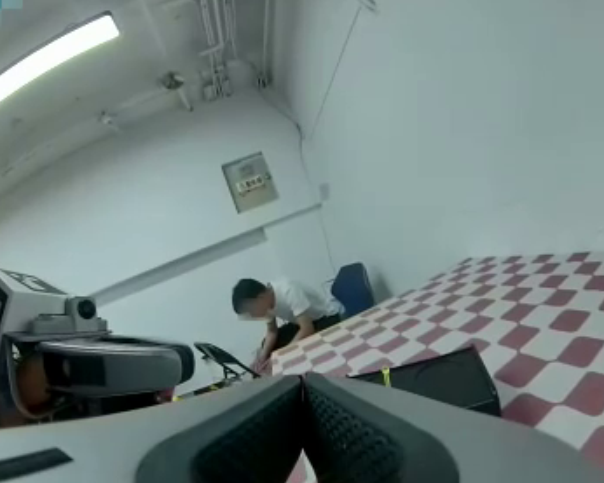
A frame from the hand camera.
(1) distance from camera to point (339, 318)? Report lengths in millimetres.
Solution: 1996 mm
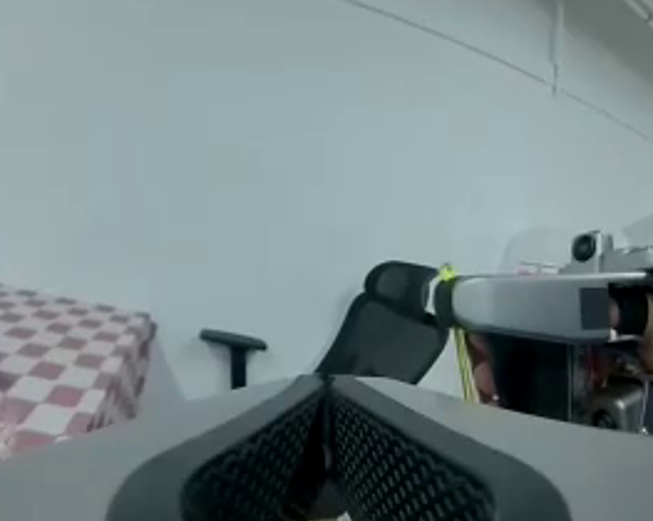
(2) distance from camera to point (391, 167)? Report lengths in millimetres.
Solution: 1479 mm
